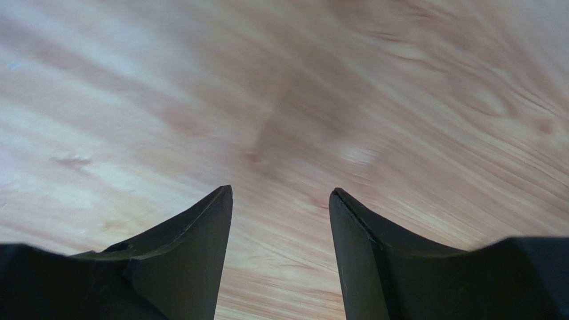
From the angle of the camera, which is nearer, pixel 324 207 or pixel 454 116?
pixel 454 116

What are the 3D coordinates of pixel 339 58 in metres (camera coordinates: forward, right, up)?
(0.150, 0.031, 0.053)

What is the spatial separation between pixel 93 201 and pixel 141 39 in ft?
0.387

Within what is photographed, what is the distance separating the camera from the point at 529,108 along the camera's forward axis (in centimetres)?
16.9

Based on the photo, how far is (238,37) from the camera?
0.143m

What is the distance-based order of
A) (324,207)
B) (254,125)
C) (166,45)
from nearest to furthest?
(166,45) < (254,125) < (324,207)

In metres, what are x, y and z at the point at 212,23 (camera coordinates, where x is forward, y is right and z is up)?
(0.139, -0.033, 0.066)

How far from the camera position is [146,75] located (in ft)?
0.495

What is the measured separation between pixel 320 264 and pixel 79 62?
214 millimetres

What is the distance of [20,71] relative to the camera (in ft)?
0.483

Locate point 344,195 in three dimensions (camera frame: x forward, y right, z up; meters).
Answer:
(0.128, 0.029, -0.016)

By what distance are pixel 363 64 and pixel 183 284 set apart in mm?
133

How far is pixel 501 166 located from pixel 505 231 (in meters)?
0.069

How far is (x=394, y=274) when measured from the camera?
2.46 inches

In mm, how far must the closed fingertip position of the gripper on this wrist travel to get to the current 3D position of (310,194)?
53

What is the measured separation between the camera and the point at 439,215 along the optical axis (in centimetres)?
21.3

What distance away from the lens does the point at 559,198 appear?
20.8 centimetres

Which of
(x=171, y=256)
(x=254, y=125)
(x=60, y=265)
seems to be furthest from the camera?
(x=254, y=125)

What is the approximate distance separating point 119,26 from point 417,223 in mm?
229

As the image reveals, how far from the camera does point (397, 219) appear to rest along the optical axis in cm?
21.4

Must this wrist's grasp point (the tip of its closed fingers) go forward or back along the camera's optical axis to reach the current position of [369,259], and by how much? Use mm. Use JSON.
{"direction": "back", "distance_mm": 69}

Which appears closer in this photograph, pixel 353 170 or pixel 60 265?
pixel 60 265

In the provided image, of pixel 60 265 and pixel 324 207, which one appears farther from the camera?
pixel 324 207

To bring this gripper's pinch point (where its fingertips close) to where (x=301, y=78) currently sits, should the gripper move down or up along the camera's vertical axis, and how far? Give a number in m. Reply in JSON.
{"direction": "up", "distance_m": 0.061}

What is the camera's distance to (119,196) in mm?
192

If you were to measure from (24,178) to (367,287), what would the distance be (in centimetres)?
21.6

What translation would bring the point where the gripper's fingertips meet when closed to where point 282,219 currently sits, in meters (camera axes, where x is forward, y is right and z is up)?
(0.060, 0.002, -0.027)
